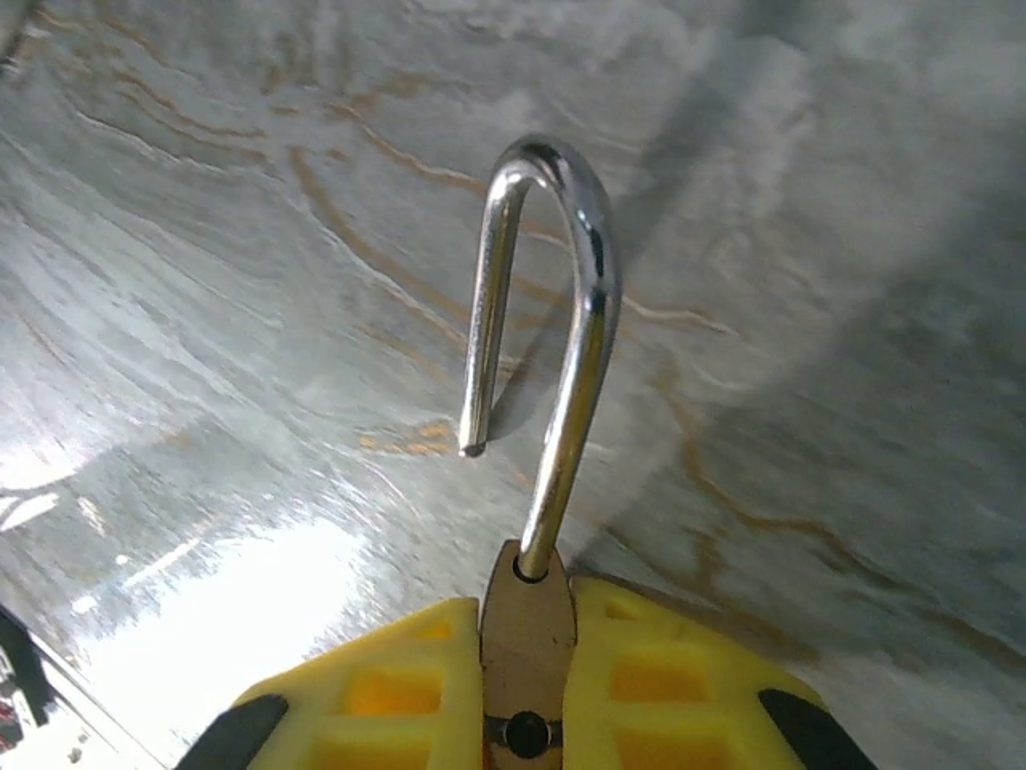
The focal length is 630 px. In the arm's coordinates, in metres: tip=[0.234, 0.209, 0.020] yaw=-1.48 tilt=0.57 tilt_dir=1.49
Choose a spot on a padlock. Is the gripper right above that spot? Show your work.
Padlock: pixel (571, 401)
Spot straight below the gripper: (556, 583)
Gap right in the image ≈ 0.011 m
Gap up in the image ≈ 0.041 m
Image right, in the arm's axes = (cos(yaw), sin(yaw)) = (cos(-1.48), sin(-1.48)) = (0.091, -0.996)
Image up, in the arm's axes = (-sin(yaw), cos(yaw)) = (0.996, 0.091)
Move = gap right · image right + gap up · image up = 0.011 · (0.091, -0.996) + 0.041 · (0.996, 0.091) = (0.042, -0.007) m
Target = tip + move = (0.234, 0.209) + (0.042, -0.007) = (0.276, 0.202) m
Length of the move = √(0.042² + (-0.007)²) = 0.043 m
Lined up (within 0.02 m)? 0.043 ≥ 0.02, so no
